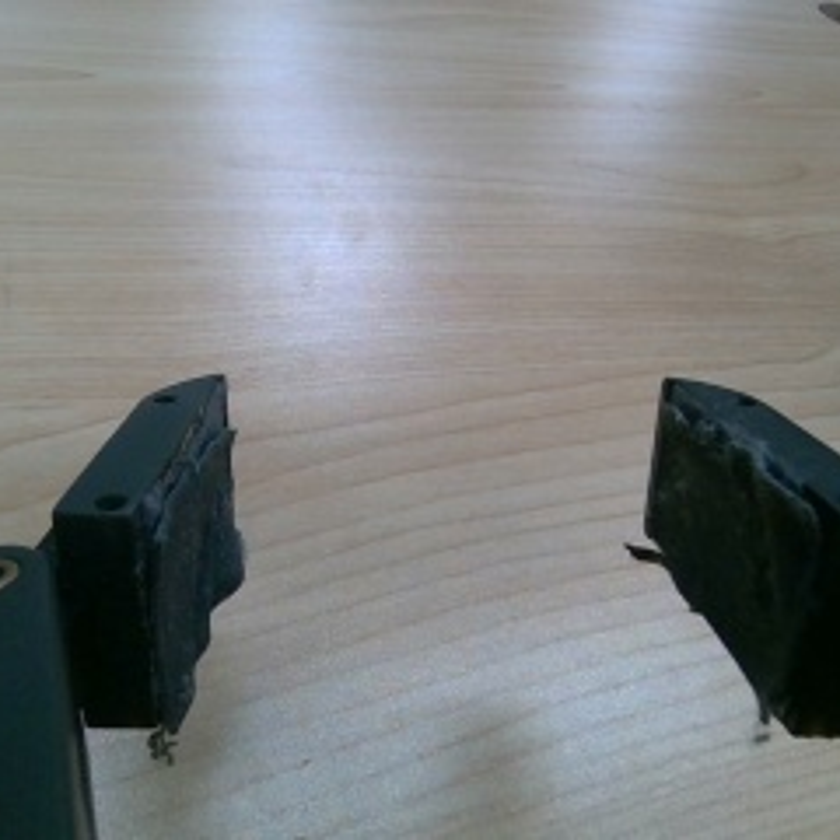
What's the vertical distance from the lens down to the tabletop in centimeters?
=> 11.7
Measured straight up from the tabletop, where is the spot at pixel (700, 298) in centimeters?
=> 0.0
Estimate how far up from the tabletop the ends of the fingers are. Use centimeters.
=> 3.6
